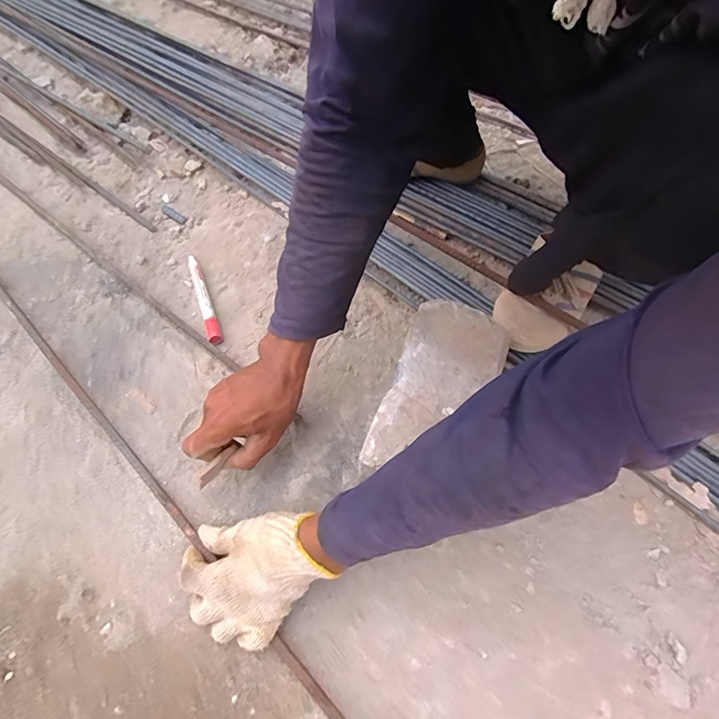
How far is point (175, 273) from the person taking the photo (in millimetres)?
623

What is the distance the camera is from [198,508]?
458mm

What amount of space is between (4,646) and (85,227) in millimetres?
549

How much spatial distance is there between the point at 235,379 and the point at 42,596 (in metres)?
0.284

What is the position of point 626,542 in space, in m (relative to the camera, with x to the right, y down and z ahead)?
(0.272, 0.187, 0.437)

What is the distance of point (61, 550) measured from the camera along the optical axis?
0.434 meters

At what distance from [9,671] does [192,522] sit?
191 millimetres

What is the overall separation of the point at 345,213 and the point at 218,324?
0.274 metres

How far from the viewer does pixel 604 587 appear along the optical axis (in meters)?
0.417

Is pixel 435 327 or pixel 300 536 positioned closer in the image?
pixel 300 536

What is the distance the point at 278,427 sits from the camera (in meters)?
0.411

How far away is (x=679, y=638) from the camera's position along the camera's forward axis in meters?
0.399

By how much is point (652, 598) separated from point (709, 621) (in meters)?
0.054

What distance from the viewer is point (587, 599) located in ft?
1.347

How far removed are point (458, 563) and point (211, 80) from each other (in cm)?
92.2

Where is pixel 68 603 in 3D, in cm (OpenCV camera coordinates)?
(-28.2, 23.6, 41.6)

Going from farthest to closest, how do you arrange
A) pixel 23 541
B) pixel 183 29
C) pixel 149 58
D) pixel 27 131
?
pixel 183 29
pixel 149 58
pixel 27 131
pixel 23 541

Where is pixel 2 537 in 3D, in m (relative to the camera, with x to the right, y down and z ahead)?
(-0.365, 0.182, 0.439)

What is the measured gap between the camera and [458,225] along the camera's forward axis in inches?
25.10

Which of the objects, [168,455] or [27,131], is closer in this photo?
[168,455]

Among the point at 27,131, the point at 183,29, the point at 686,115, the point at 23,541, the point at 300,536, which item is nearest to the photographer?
the point at 686,115

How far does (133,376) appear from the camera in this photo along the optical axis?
536 millimetres
